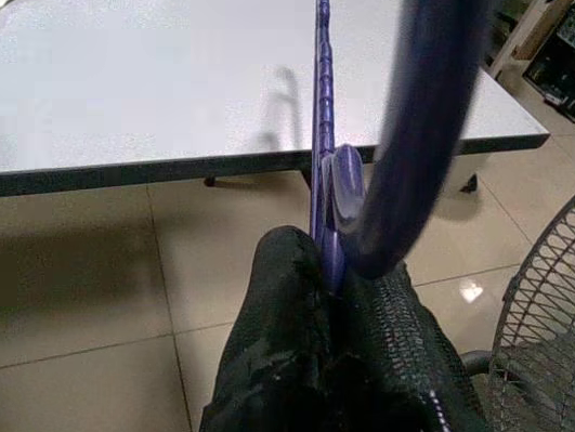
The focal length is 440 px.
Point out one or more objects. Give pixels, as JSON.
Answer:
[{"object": "hanger", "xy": [322, 122]}]

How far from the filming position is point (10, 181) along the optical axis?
0.213 m

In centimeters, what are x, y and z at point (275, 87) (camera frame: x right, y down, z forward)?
(-0.8, -8.9, 30.5)

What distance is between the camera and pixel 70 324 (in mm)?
887

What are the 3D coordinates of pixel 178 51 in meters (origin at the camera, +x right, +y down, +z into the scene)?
(-0.075, -0.114, 0.306)

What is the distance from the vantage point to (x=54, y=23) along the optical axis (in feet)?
0.968

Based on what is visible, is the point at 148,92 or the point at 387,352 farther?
the point at 148,92

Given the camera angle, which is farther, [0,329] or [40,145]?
[0,329]

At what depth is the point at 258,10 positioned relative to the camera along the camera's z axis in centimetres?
37.8

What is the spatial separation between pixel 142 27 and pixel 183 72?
59 millimetres

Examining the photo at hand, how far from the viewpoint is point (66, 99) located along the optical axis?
24.9 cm

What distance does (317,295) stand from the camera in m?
0.070

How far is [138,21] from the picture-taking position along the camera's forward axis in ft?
1.054

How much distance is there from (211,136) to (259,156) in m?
0.030

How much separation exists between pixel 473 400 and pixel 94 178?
0.708 feet

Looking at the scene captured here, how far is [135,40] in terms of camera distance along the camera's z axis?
11.96 inches

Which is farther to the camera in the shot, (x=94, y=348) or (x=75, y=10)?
(x=94, y=348)

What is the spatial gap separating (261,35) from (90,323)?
75.4 cm
